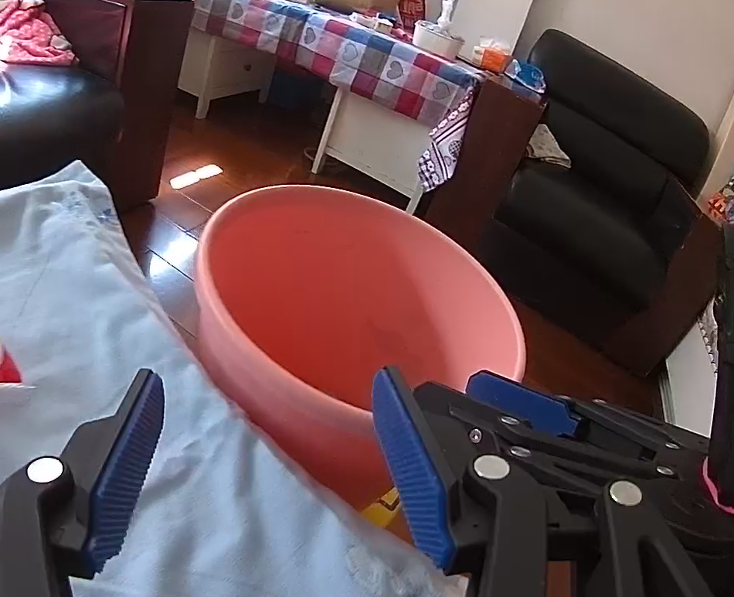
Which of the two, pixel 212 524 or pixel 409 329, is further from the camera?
pixel 409 329

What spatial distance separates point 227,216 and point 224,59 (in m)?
1.593

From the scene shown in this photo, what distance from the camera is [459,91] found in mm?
1259

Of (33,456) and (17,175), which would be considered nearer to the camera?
(33,456)

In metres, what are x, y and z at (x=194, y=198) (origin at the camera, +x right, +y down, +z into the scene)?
(-0.472, -0.275, 1.232)

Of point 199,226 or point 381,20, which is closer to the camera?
point 199,226

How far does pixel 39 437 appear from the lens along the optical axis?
7.09 inches

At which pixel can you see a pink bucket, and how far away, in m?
(356,301), 0.429 m

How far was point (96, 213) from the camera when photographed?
305mm

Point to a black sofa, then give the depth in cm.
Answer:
(616,190), 149.4 cm

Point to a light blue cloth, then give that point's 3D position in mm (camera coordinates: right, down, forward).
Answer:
(90, 291), at (-163, -2, 249)

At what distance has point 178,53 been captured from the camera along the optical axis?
889mm

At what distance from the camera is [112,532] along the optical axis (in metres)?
0.068

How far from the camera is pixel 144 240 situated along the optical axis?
102.4cm

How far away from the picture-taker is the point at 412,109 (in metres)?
1.330

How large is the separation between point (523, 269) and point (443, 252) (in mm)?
1066

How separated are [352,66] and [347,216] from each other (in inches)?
44.62

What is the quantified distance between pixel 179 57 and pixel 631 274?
4.326 ft

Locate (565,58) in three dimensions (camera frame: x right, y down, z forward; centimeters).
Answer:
(78.9, -85.6, 151.4)

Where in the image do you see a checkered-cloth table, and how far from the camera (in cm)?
[338,42], 130.6 cm

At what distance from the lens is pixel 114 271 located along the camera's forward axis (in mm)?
258
